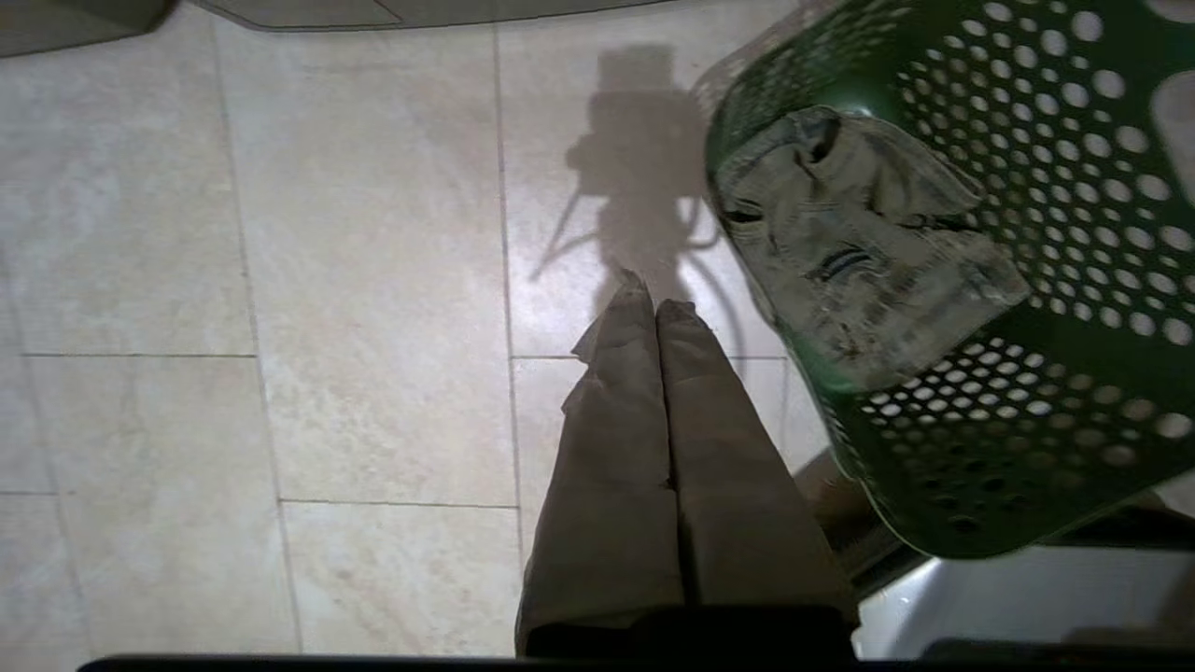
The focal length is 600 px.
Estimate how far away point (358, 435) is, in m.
0.78
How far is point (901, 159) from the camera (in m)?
0.58
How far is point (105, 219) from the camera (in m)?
0.76
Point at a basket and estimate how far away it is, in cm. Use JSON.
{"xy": [993, 451], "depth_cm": 49.5}
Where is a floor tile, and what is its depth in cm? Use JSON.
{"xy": [362, 115], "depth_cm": 69.9}
